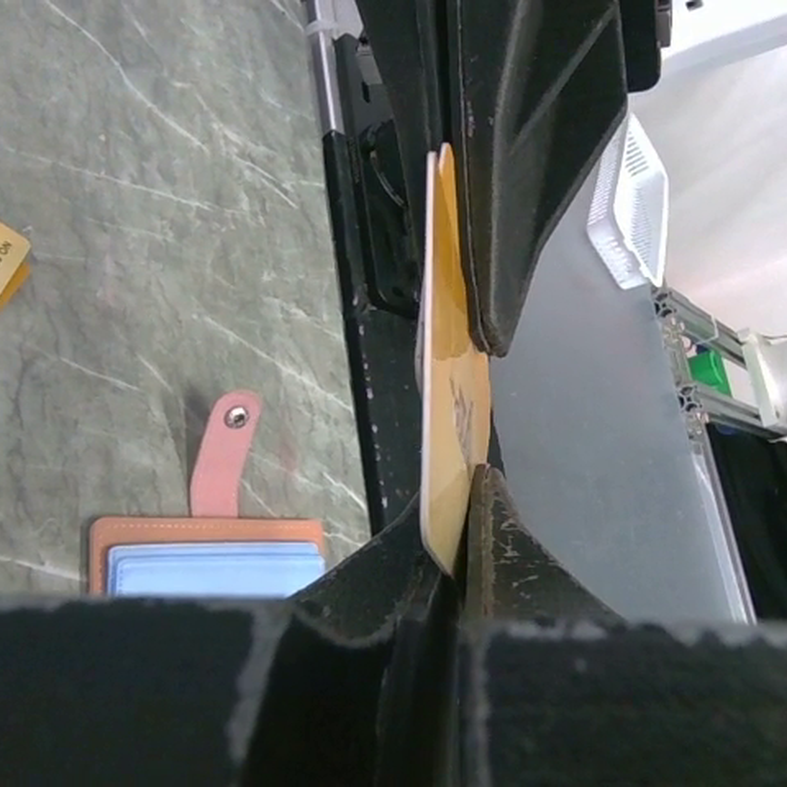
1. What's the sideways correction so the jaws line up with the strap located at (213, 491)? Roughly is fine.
11 cm left
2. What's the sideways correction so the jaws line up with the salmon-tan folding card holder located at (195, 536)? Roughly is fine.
12 cm left
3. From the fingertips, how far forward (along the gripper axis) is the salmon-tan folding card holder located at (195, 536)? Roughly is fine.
5 cm
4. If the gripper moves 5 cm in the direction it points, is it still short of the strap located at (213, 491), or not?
yes
